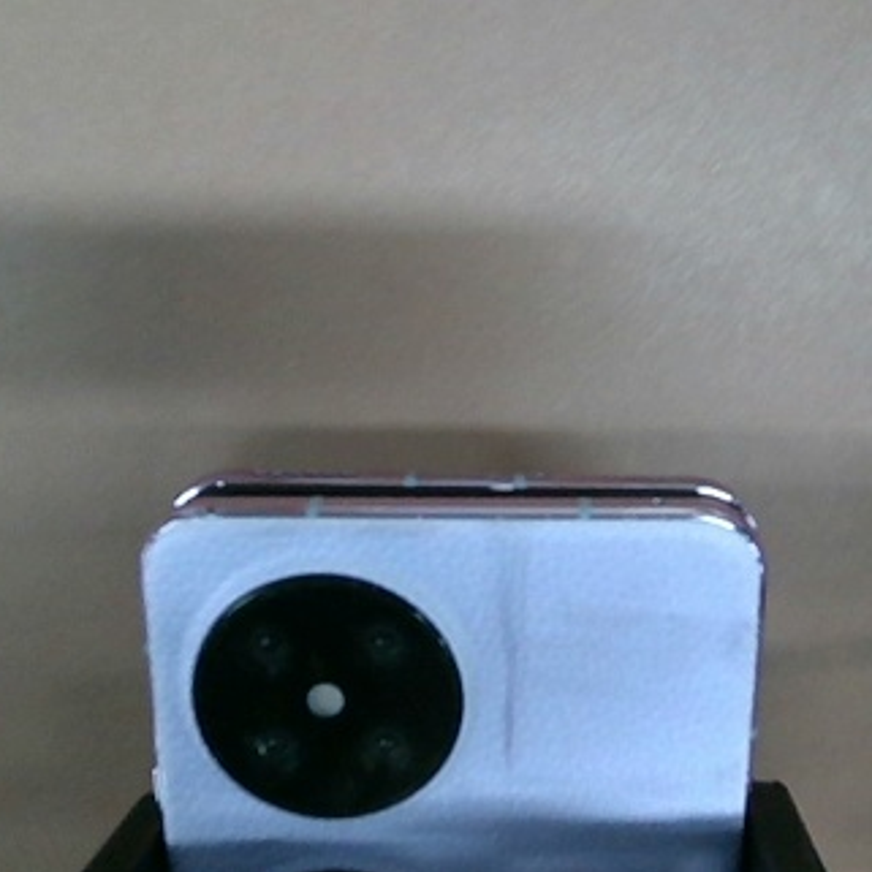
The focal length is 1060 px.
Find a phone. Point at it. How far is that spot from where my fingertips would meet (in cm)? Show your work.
Where the fingertips would meet: at (464, 819), depth: about 16.4 cm
Phone: at (452, 704), depth: about 12.3 cm
Ahead = object depth - fingertip depth = 12.3 - 16.4 = -4.1 cm
Right of the fingertips: about 0.1 cm
Down from the fingertips: about -2.8 cm
Total distance = sqrt(ahead^2 + right^2 + down^2) = sqrt((-4.1)^2 + 0.1^2 + (-2.8)^2) = 5.0 cm
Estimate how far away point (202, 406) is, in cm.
19.0
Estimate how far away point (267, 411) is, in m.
0.191
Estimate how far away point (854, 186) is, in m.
0.190
